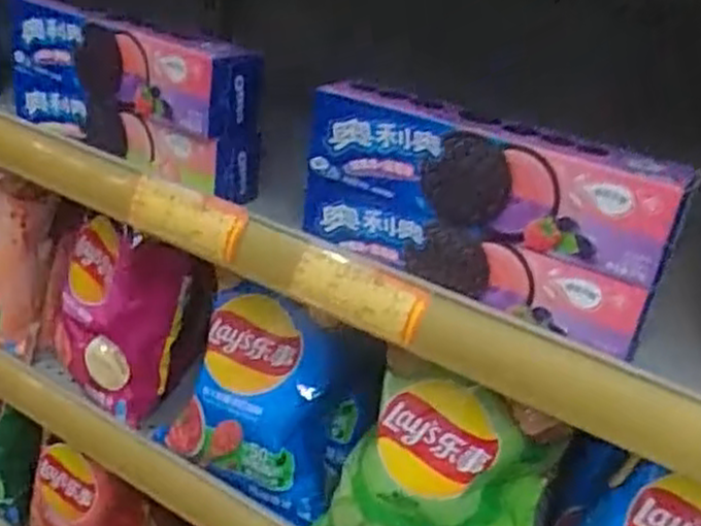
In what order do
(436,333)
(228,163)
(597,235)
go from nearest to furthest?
(597,235), (436,333), (228,163)

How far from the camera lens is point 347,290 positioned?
476mm

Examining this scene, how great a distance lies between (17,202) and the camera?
711 mm

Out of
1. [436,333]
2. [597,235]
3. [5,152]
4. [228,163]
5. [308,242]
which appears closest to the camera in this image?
[597,235]

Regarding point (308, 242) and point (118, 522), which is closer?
point (308, 242)

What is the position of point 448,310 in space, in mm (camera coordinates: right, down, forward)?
(55, 27, 451)

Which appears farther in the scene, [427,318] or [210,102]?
[210,102]

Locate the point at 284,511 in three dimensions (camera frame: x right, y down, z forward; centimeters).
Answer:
(-5.1, 19.2, 62.1)

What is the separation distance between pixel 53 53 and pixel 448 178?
312 mm

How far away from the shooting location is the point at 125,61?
520 millimetres

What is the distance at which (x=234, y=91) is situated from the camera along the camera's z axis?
502 millimetres

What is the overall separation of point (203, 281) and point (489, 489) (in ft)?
0.97

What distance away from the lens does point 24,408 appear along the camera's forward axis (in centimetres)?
73.5

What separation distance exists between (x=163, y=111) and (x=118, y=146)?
0.210 ft

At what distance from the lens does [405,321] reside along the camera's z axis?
462 millimetres

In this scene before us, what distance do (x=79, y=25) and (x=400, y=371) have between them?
31.7 centimetres

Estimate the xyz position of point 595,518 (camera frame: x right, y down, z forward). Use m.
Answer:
(0.160, 0.167, 0.527)

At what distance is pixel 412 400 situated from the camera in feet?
1.77

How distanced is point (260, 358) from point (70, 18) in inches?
10.90

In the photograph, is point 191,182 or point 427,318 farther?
point 191,182

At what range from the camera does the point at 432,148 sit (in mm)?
437

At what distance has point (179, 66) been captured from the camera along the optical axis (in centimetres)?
49.9

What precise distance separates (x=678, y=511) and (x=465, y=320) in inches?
7.25
